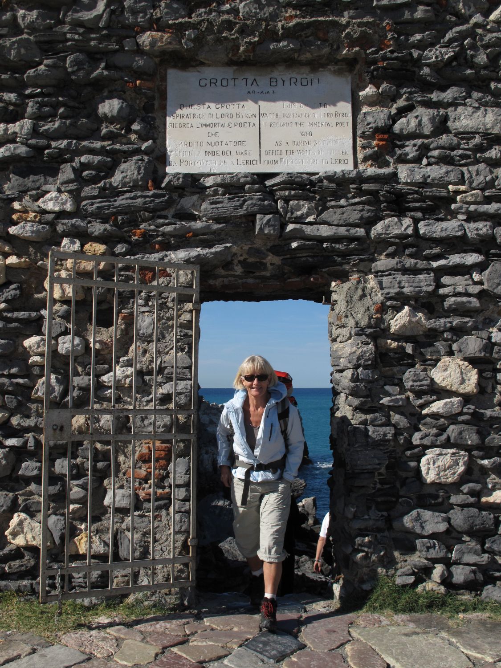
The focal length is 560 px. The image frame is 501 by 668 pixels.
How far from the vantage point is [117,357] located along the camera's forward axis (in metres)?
3.97

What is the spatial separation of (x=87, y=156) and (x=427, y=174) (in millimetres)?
2515

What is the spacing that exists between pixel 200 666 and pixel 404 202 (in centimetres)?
327

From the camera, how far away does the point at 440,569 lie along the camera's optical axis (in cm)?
374

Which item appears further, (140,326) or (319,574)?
(319,574)

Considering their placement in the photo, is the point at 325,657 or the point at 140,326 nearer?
the point at 325,657

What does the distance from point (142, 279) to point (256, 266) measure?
84 centimetres

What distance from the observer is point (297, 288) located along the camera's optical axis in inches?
169

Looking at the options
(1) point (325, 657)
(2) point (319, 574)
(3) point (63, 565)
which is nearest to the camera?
(1) point (325, 657)

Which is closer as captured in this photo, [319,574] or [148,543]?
[148,543]

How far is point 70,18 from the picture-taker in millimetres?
4148

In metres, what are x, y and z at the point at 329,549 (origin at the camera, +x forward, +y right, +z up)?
(5.11, 0.72, -1.97)

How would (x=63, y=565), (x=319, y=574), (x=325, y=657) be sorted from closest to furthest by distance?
(x=325, y=657)
(x=63, y=565)
(x=319, y=574)

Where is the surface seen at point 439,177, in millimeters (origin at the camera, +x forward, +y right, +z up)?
(4125, 1394, 1155)

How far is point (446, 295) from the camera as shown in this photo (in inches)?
159

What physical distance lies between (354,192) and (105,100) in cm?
198

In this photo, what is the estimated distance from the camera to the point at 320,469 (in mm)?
12766

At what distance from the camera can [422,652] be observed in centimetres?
301

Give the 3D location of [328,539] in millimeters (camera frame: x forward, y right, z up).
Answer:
(5074, 712, -1862)

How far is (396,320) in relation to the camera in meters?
3.99

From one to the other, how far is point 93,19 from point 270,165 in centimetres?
170

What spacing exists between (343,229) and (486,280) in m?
1.10

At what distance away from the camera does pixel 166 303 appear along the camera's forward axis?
13.1ft
